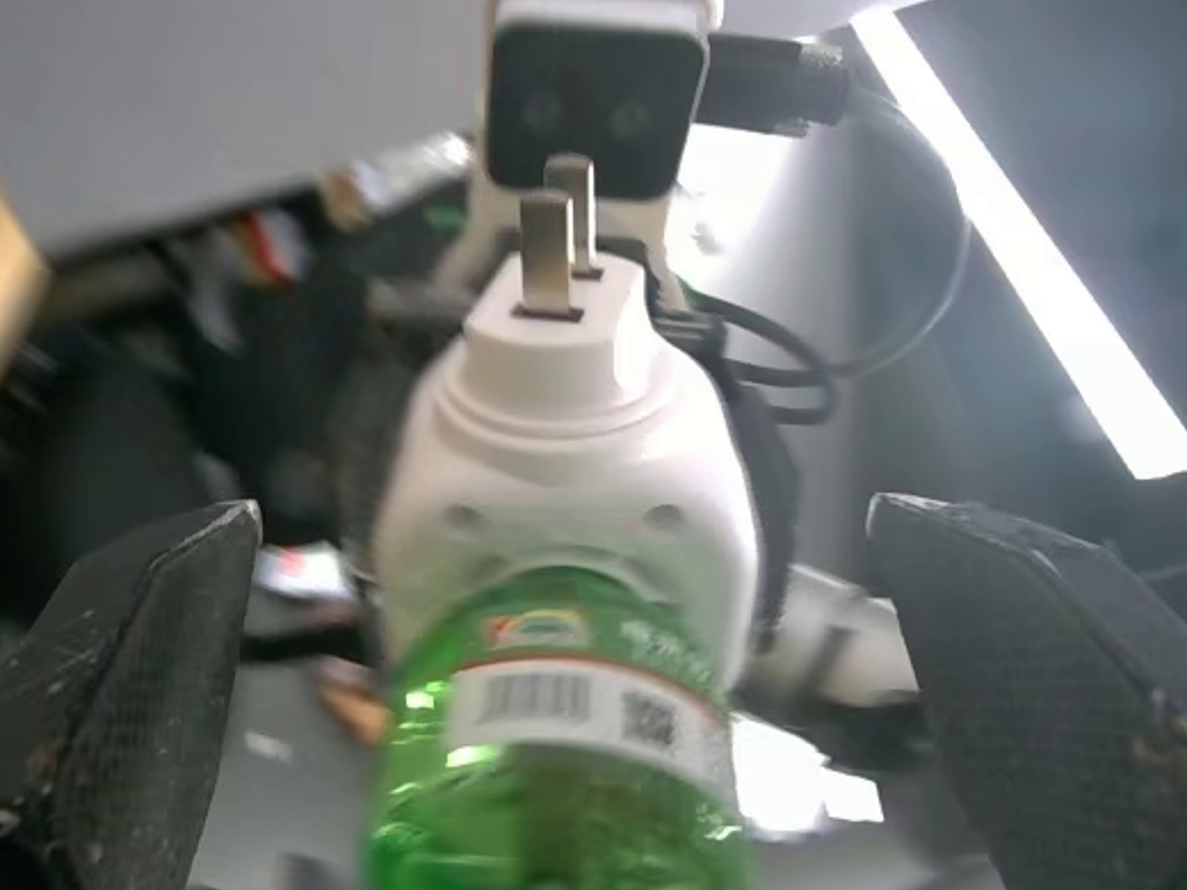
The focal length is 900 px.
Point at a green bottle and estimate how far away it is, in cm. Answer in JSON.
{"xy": [619, 884], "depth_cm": 9.2}
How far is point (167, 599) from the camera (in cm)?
7.9
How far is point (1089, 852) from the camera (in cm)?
6.7
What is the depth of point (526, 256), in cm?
11.1
